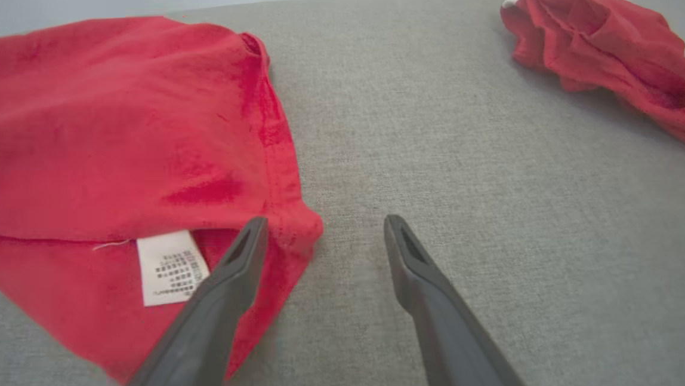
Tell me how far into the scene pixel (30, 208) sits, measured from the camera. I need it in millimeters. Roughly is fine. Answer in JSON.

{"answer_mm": 126}

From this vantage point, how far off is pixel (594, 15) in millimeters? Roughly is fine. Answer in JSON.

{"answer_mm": 177}

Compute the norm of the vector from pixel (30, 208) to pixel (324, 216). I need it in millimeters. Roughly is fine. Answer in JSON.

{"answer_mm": 137}

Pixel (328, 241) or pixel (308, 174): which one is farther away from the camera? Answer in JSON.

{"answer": "pixel (308, 174)"}

